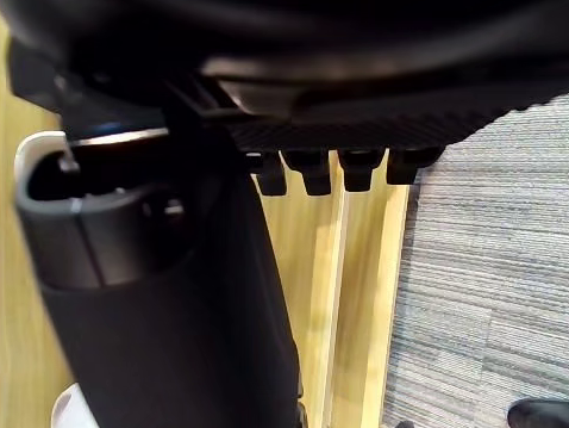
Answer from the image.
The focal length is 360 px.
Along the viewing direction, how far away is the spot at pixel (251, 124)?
Approximately 63mm.
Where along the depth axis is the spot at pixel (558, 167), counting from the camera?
Approximately 492mm.
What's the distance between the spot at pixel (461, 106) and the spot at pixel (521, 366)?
Approximately 606mm.
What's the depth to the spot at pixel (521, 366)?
Approximately 501mm.
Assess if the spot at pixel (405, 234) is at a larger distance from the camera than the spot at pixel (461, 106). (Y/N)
Y.
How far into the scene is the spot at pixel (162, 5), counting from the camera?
Approximately 47mm.
